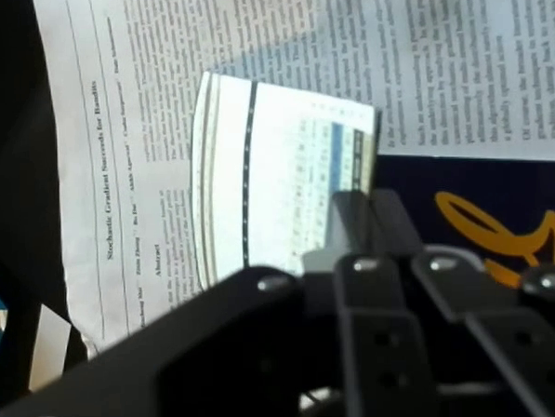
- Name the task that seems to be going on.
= picking up or placing a small printed item
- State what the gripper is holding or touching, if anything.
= The gripper seems to be holding a small white item with printing and a dark stripe on it.
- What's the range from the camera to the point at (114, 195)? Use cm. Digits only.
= 34.0
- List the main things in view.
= black gripper, small white printed item, printed paper, dark surface with orange design
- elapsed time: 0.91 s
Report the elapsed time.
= 0.91 s
